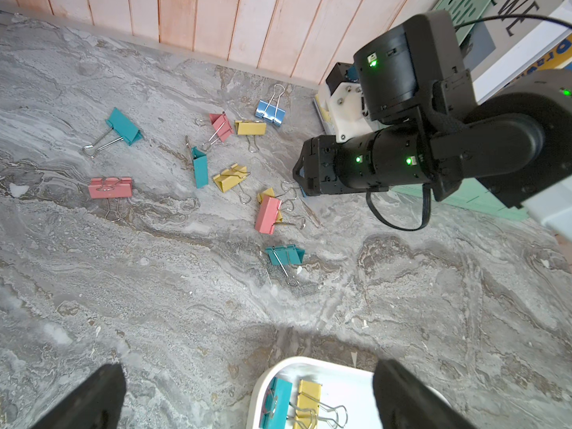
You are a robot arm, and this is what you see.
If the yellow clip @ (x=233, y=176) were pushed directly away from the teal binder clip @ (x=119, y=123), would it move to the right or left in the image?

right

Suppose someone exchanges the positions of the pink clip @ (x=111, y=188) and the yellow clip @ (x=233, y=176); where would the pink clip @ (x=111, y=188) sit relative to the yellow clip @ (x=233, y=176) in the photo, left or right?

right

